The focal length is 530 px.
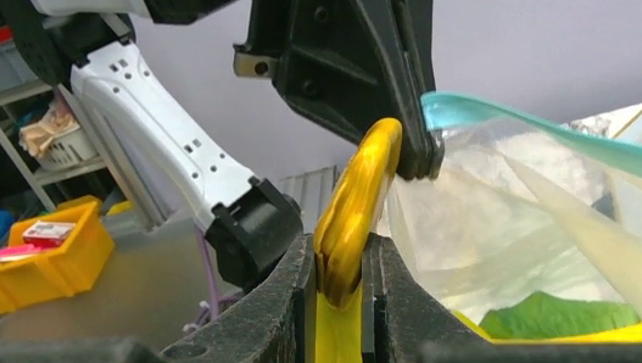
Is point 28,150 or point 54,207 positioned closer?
point 28,150

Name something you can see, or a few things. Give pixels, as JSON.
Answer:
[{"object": "green lettuce", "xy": [550, 317]}]

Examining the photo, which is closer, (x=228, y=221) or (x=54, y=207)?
(x=228, y=221)

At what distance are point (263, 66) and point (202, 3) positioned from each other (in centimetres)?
11.4

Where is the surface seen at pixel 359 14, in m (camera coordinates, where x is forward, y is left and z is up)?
(0.181, -0.014, 0.058)

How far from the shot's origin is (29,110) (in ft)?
7.831

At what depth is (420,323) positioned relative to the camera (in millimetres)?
84

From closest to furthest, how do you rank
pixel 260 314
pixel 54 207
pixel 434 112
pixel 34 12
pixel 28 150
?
1. pixel 260 314
2. pixel 434 112
3. pixel 34 12
4. pixel 28 150
5. pixel 54 207

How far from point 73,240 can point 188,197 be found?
1.043ft

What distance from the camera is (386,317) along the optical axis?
0.288 ft

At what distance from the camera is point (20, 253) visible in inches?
29.74

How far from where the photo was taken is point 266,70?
227 mm

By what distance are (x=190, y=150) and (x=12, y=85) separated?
6.699 feet

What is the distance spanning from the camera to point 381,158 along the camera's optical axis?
13.8cm

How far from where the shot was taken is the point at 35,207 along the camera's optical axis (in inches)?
103.02

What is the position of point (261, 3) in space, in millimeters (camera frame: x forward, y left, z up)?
(220, 24, 73)

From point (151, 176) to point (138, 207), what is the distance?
0.055 meters

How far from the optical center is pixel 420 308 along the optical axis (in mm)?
90
